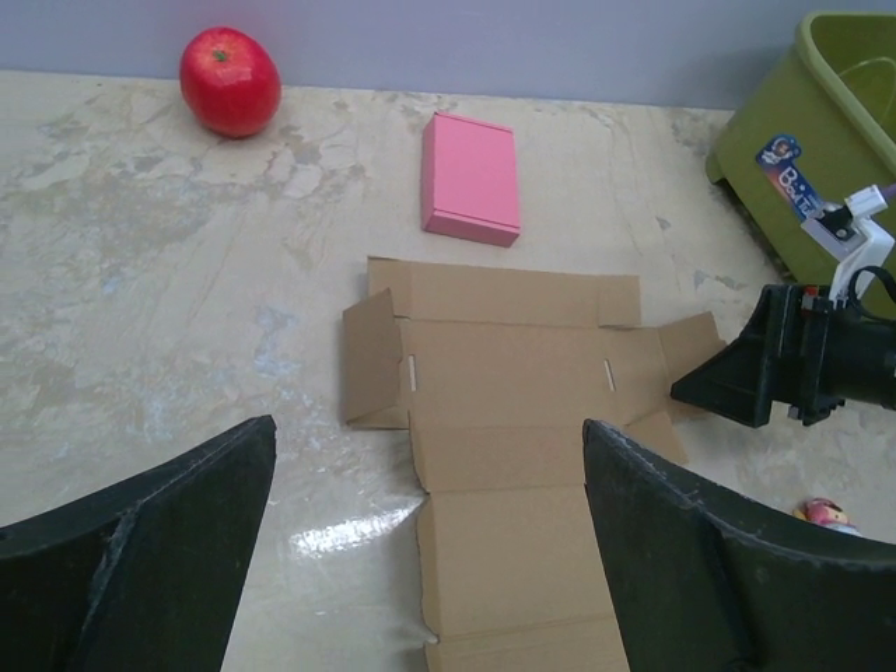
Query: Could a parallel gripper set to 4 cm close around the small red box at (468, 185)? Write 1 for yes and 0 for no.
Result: 0
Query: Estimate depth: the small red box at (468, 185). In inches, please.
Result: Close to 19.1 in.
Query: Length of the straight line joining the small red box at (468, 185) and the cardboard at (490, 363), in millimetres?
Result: Somewhere around 162 mm.
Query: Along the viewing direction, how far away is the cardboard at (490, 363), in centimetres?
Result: 44.4 cm, roughly.
